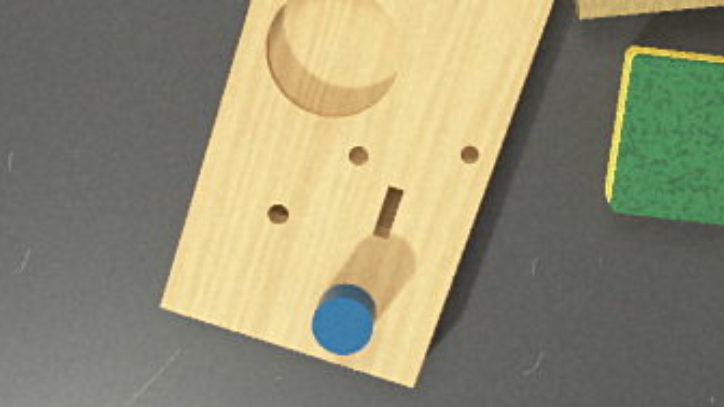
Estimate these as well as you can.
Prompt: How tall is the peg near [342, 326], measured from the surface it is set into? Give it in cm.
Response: 1.5 cm

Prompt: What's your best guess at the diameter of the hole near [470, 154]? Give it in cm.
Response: 0.8 cm

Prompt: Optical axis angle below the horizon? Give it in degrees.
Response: 71°

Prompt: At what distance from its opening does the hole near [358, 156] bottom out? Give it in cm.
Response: 0.7 cm

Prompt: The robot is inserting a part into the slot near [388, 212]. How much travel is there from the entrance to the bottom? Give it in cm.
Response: 1.4 cm

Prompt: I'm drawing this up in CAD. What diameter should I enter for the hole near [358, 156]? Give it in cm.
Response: 0.8 cm

